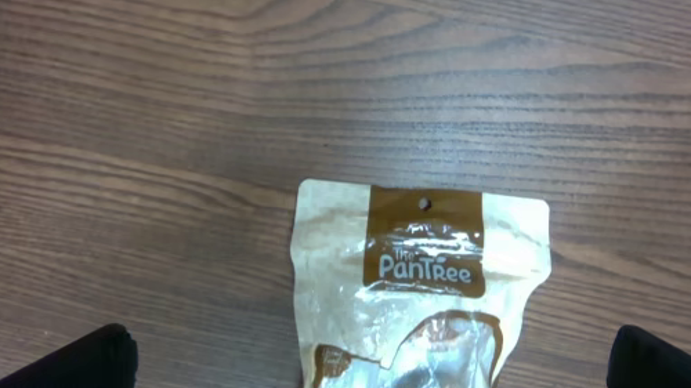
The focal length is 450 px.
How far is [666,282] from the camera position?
0.276 metres

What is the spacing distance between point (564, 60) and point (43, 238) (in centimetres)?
34.0

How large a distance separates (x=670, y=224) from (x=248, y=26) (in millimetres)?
291

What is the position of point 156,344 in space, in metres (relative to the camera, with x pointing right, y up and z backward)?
(-0.118, -0.095, -0.287)

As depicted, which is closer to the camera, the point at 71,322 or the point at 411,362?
the point at 411,362

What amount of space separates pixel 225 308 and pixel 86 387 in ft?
0.682

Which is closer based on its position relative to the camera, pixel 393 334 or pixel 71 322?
pixel 393 334

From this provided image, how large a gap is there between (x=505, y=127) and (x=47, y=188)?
284 mm

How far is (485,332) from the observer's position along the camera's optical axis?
257mm

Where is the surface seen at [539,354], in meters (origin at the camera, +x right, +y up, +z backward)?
(0.125, -0.103, -0.281)

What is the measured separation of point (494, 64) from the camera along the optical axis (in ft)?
0.885

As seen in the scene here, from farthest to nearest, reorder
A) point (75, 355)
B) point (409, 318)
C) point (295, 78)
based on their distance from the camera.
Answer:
point (295, 78) → point (409, 318) → point (75, 355)

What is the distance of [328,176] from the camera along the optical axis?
277 mm

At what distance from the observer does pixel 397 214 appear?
0.879 ft

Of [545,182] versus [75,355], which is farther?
[545,182]

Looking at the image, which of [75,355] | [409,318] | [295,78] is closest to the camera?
[75,355]

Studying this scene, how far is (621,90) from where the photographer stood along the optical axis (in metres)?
0.269

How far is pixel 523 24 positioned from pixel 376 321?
0.199 meters

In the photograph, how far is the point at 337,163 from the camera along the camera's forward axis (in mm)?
276

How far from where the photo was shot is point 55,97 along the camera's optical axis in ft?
0.912

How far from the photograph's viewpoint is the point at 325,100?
274mm

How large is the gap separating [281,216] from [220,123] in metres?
0.067

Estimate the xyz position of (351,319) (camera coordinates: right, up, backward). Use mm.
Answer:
(4, -74, -263)
